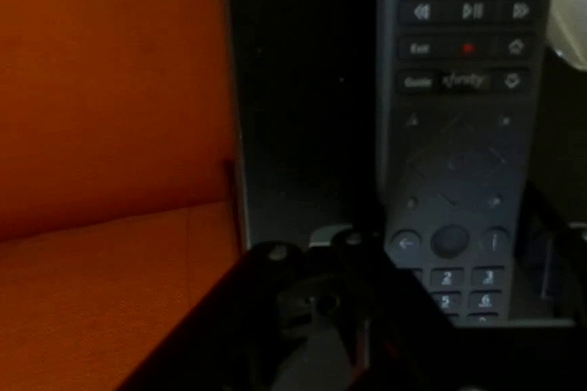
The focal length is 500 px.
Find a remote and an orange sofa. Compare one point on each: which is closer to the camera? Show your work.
Remote: at (460, 136), depth ≈ 13.6 cm
Orange sofa: at (75, 75), depth ≈ 54.5 cm
Compare the depths: 13.6 < 54.5
Answer: remote
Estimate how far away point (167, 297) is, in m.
0.497
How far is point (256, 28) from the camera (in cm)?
15.3
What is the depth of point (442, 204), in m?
0.143
